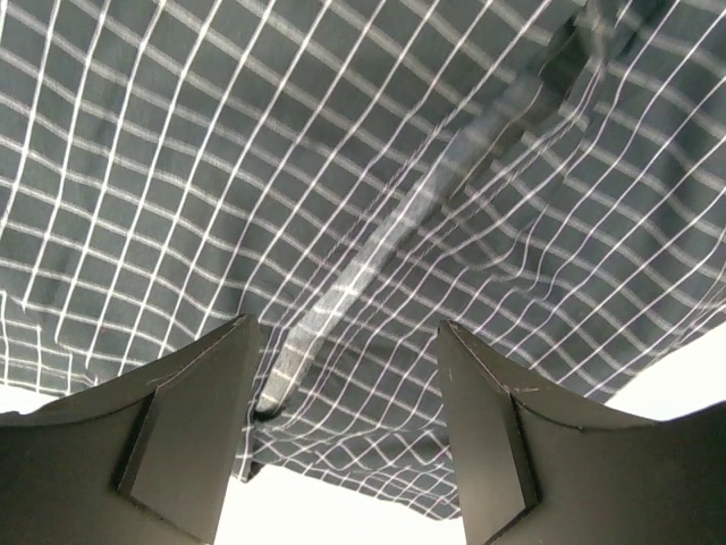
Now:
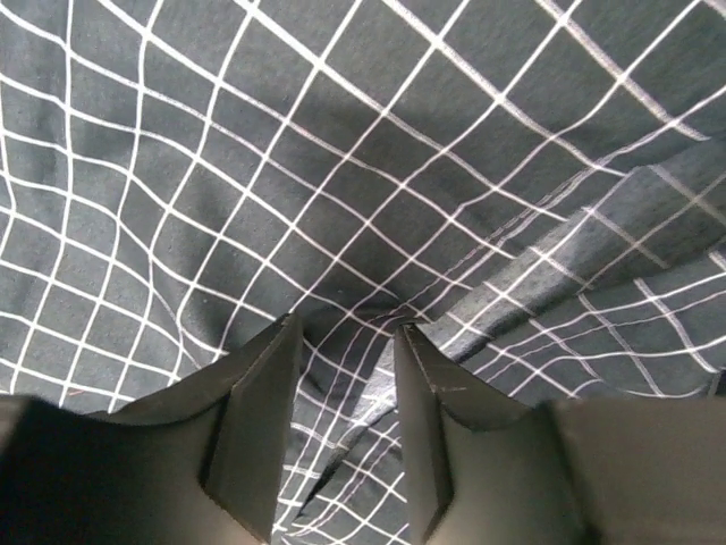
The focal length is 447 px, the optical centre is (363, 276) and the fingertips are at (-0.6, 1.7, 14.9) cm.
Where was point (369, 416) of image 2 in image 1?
[326, 327]
